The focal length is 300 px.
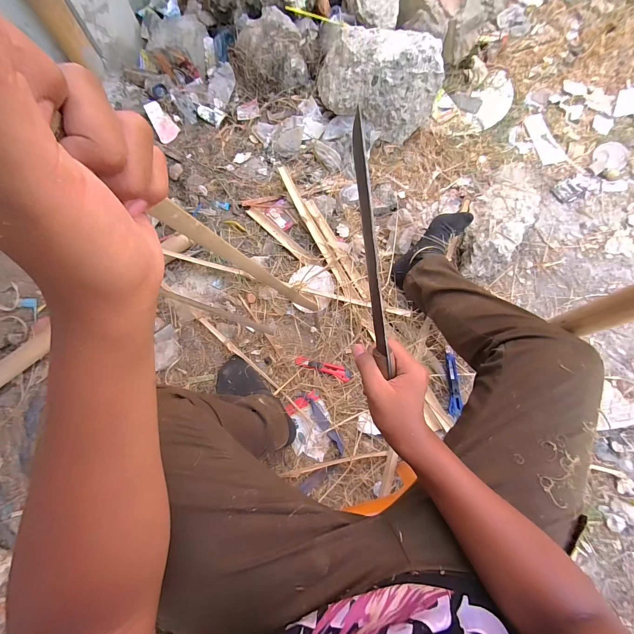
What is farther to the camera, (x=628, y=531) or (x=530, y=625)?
(x=628, y=531)

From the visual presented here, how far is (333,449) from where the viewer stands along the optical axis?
671 millimetres

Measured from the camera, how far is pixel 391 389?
0.327 meters

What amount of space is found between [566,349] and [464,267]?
1.444ft

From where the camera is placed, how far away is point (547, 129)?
92.9 centimetres

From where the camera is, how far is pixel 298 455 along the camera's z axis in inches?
26.54

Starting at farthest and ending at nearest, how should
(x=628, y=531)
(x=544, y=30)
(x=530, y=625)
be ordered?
(x=544, y=30)
(x=628, y=531)
(x=530, y=625)

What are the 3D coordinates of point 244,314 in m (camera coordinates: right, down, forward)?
(-0.192, -0.006, 0.781)

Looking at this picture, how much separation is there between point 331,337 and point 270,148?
631 millimetres

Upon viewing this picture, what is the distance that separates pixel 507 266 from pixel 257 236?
2.307ft

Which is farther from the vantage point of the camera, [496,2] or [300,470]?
[496,2]

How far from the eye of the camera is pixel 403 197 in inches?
35.00

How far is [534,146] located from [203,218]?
104.4 centimetres

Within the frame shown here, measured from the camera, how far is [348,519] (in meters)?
0.375

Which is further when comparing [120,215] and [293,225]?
[293,225]

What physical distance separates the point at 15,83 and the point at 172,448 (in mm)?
261

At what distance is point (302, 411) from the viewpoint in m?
0.693

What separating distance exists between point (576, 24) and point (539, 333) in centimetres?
131.9

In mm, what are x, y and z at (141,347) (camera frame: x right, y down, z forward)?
(-100, 18, 169)

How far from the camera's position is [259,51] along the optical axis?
88.8 cm

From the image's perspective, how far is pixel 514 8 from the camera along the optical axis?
3.389 feet

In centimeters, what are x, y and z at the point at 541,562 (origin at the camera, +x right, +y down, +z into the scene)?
(21.0, 23.0, 27.8)

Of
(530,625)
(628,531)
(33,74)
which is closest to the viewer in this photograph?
(33,74)
